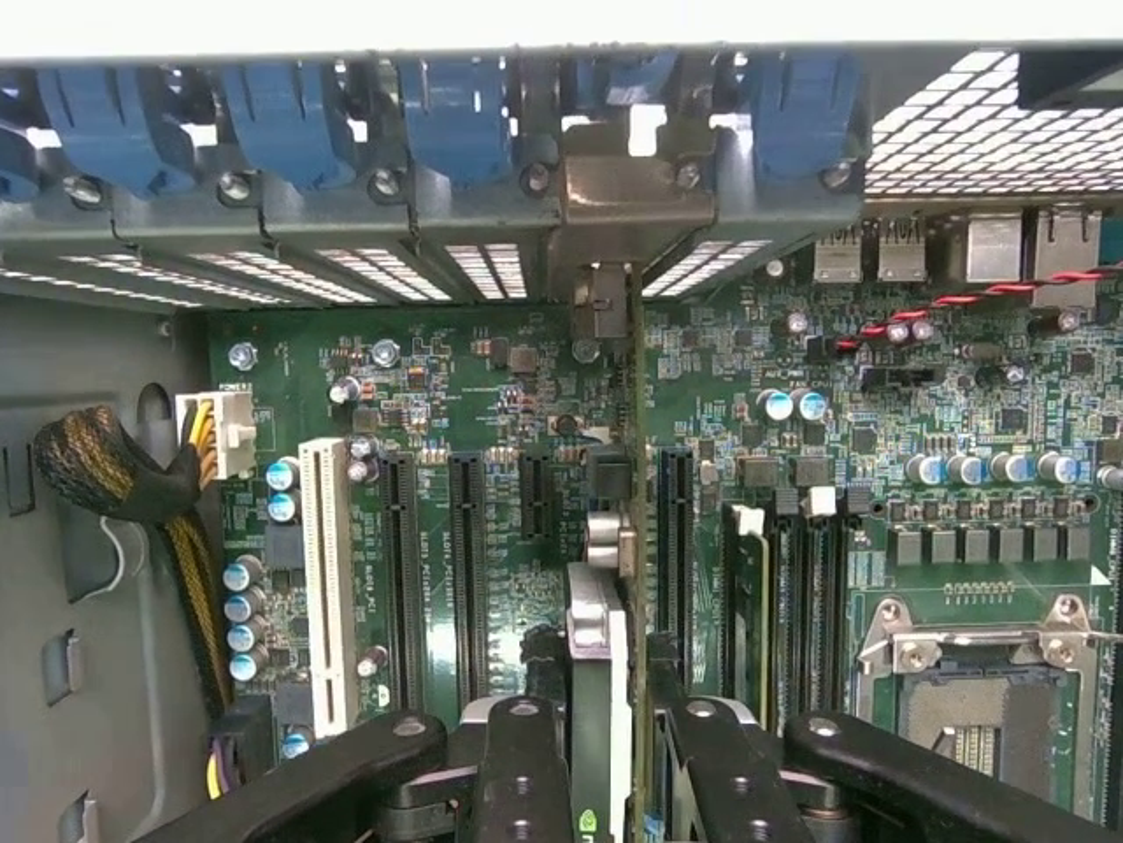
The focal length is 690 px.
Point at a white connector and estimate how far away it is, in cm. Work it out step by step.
Location: (327, 562)
Opposite edges: (305, 588), (350, 586)
Span in pixels = √((350 − 305)² + (588 − 586)²) = 45 px
Real span ≈ 1.3 cm
Depth = focal length × real span ÷ span in pixels = 690 × 1.3 ÷ 45 = 19.9 cm
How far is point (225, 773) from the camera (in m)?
0.184
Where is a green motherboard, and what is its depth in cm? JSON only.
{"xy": [511, 378], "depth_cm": 20.4}
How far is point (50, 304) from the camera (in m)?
0.146
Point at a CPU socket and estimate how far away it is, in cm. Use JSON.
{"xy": [972, 692], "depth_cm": 21.3}
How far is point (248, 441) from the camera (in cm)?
19.8
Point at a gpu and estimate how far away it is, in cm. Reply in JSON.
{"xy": [597, 648], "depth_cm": 12.8}
